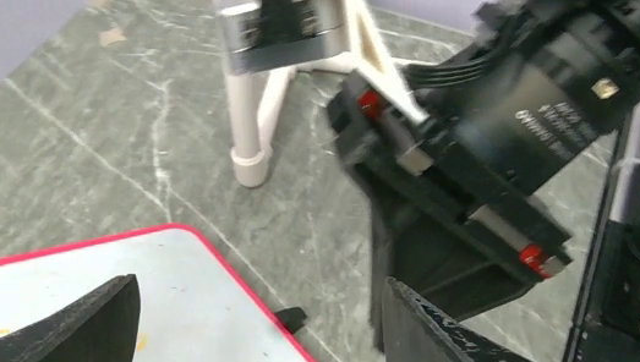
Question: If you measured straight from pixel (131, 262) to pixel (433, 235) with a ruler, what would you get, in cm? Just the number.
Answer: 30.2

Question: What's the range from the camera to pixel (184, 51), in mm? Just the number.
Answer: 695

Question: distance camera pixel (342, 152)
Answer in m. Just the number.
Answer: 0.191

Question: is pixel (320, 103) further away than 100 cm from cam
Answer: No

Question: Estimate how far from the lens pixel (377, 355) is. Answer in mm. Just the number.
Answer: 457

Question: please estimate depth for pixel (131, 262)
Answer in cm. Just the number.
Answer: 43.1

